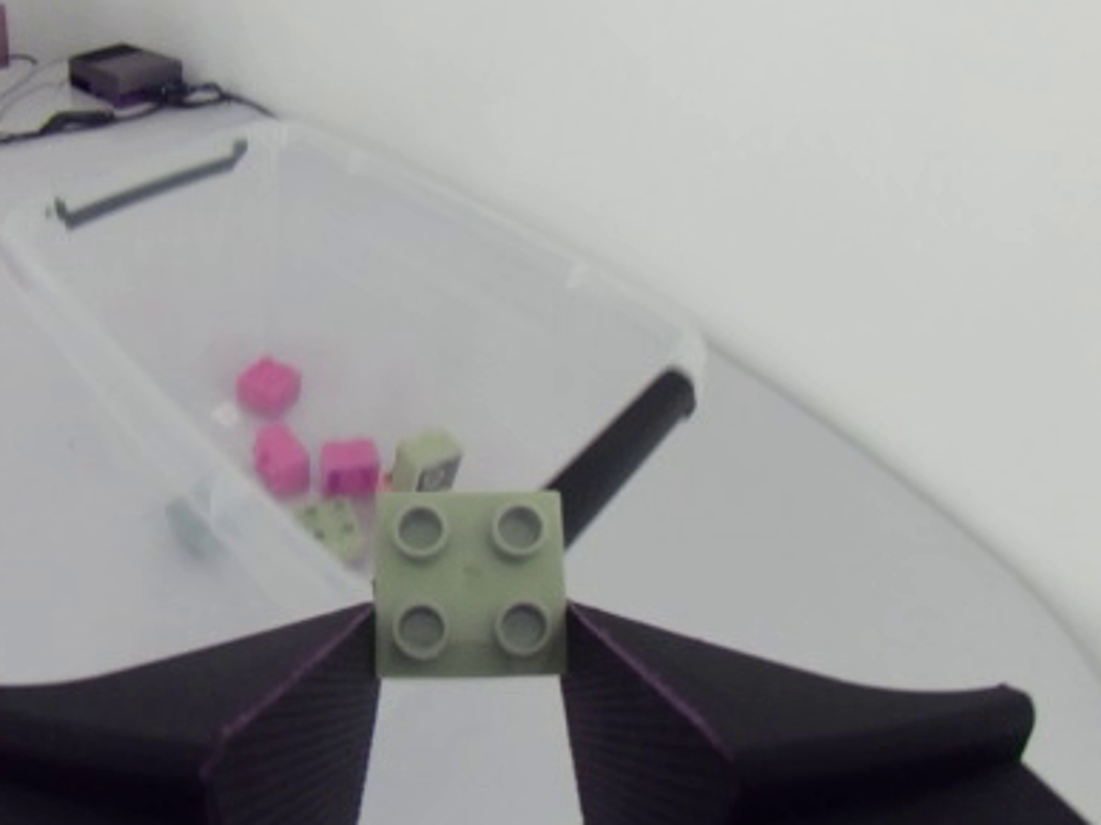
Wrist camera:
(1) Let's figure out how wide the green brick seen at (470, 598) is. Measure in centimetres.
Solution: About 2.9 centimetres.
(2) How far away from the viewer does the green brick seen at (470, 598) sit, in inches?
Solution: About 3.9 inches.
